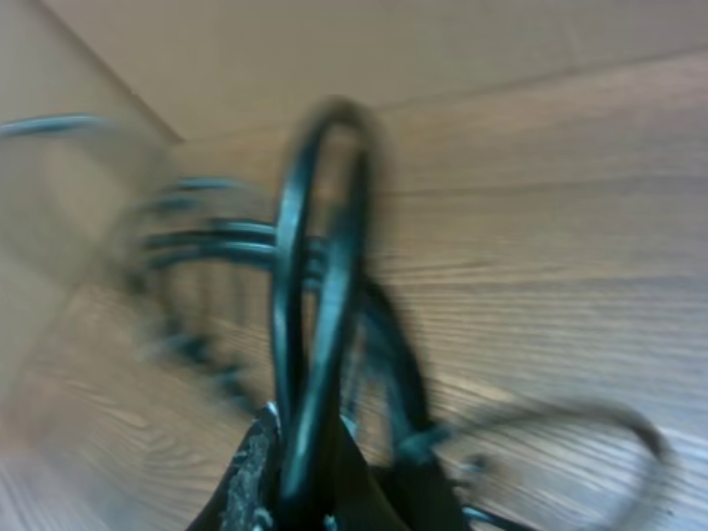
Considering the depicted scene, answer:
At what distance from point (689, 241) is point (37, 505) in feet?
2.77

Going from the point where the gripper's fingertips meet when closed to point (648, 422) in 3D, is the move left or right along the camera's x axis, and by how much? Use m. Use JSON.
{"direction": "right", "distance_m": 0.212}

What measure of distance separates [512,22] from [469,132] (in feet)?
0.41

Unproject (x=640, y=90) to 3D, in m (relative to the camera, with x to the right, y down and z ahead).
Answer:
(0.288, -0.177, 0.503)

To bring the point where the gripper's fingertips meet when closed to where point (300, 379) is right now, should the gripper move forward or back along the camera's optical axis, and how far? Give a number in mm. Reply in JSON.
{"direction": "back", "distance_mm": 17}

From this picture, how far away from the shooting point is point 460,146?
593 millimetres

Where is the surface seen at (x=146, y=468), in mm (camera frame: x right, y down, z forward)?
(-257, 252, 572)

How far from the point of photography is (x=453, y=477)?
0.39 metres

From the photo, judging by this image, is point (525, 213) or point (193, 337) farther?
point (193, 337)

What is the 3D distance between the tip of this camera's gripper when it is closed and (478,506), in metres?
0.33

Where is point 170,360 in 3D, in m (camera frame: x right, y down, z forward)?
(-0.263, 0.136, 0.664)

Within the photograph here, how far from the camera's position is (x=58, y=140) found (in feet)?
3.03

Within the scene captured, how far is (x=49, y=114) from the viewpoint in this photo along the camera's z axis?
904 millimetres

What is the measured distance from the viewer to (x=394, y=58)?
0.64m

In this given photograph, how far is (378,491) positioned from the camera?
0.215 feet

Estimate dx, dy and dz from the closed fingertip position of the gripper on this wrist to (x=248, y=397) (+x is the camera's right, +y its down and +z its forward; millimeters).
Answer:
(-115, 119, 454)

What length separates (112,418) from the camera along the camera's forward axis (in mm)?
663

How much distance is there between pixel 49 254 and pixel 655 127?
1.03 metres

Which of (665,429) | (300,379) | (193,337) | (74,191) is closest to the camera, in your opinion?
(300,379)

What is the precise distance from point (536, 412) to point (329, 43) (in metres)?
0.53

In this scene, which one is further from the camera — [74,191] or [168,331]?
[74,191]

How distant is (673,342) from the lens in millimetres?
368

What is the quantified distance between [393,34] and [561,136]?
24.6 centimetres

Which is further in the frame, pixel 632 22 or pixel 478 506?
pixel 632 22

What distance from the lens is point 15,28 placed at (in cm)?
83.5

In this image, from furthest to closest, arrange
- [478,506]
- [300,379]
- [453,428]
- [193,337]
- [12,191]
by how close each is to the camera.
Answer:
1. [12,191]
2. [193,337]
3. [453,428]
4. [478,506]
5. [300,379]

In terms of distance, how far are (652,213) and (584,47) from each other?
21.8cm
